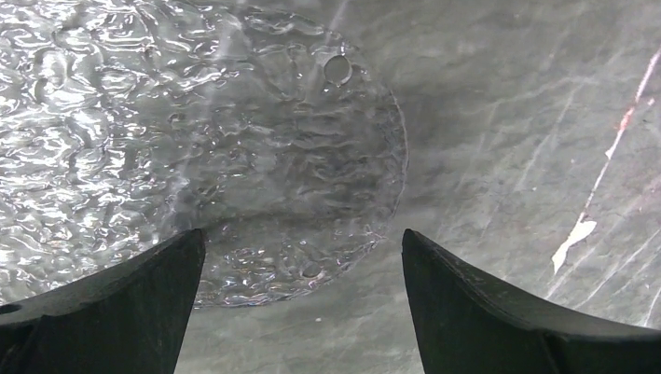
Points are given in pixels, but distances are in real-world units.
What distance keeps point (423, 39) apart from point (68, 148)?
0.406ft

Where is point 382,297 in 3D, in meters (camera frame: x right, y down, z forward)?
(0.025, 0.052, 0.191)

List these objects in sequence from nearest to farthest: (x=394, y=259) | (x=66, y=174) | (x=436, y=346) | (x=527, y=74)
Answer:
(x=436, y=346)
(x=66, y=174)
(x=527, y=74)
(x=394, y=259)

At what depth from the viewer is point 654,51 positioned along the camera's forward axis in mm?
163

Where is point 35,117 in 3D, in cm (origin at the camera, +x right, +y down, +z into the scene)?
(-9.2, -2.2, 12.1)

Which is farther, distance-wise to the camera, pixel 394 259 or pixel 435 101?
pixel 394 259

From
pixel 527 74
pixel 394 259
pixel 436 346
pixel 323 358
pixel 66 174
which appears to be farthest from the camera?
pixel 323 358

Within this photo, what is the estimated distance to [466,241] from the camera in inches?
7.33

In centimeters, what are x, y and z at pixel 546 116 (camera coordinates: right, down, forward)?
(8.8, -2.9, 16.5)

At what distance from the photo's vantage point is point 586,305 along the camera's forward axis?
0.23 meters

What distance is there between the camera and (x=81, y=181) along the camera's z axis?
0.437 ft

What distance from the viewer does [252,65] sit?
13.0 cm

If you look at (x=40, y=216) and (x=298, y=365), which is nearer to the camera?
(x=40, y=216)

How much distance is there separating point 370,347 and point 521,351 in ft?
0.51

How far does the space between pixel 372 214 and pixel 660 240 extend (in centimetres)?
16.8

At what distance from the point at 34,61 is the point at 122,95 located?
2.5cm

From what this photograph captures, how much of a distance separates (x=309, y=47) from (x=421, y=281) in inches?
3.22

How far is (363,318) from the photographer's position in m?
0.20

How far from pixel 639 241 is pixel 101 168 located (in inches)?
10.09

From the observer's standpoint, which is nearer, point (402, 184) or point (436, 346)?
point (436, 346)

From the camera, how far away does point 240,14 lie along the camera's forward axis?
122mm

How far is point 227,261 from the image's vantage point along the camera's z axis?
0.530 feet

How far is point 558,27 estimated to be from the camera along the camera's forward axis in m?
0.15
